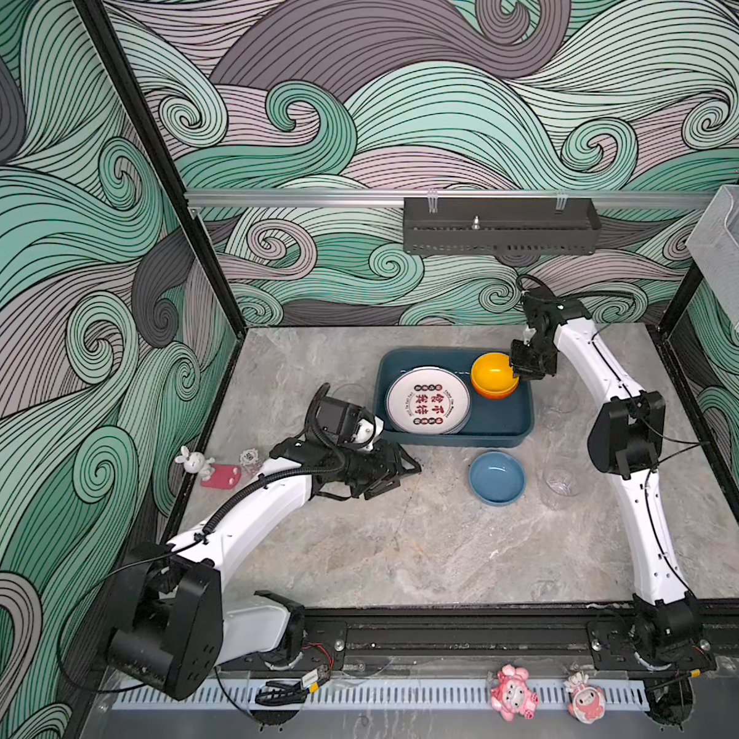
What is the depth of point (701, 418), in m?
1.12
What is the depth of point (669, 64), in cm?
80.6
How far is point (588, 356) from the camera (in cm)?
72.6
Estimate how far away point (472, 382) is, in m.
1.05
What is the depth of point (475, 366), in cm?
107.5
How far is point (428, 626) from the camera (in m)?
0.78
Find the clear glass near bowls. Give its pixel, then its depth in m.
(563, 481), 0.931 m
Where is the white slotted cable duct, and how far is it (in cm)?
(214, 694), 70.7 cm
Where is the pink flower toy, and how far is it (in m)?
(512, 694), 0.674 m
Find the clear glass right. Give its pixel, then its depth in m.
(557, 402), 1.066 m
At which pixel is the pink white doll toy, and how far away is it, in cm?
(585, 701), 67.1 cm
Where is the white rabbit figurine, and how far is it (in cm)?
(193, 461), 89.0 cm
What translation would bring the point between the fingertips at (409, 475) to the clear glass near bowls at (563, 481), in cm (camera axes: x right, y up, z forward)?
31.5, -3.9, 10.6
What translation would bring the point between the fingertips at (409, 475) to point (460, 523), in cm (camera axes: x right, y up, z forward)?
10.0, -11.2, 6.7
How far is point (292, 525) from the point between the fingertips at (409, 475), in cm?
26.9
